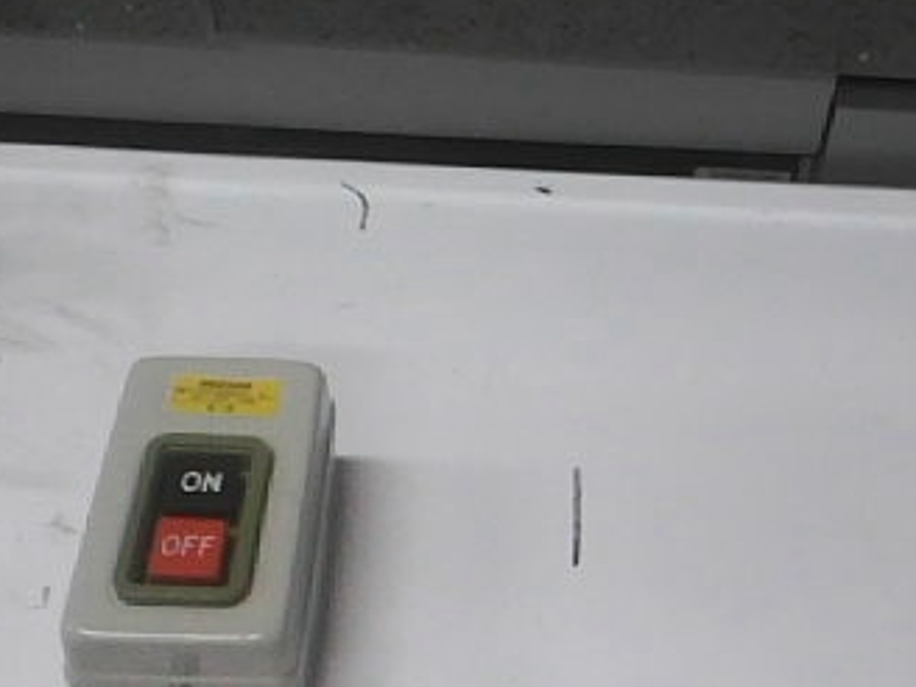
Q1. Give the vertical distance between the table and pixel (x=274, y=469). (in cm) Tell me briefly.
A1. Its height is 5.2 cm.

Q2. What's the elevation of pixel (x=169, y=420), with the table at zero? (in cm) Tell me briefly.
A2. Its height is 5.2 cm.

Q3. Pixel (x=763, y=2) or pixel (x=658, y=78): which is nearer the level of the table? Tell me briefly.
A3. It's pixel (x=658, y=78).

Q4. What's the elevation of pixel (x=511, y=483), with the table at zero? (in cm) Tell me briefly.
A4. Its height is 0.0 cm.

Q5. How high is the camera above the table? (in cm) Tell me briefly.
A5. The camera is at 34.3 cm.

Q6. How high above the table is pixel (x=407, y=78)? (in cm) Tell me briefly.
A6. Its height is 3.4 cm.

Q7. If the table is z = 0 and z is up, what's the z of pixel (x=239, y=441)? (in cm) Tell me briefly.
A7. It's 5.4 cm up.

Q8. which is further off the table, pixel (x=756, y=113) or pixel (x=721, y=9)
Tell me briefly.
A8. It's pixel (x=721, y=9).

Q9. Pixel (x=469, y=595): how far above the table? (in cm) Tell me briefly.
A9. It's 0.0 cm up.

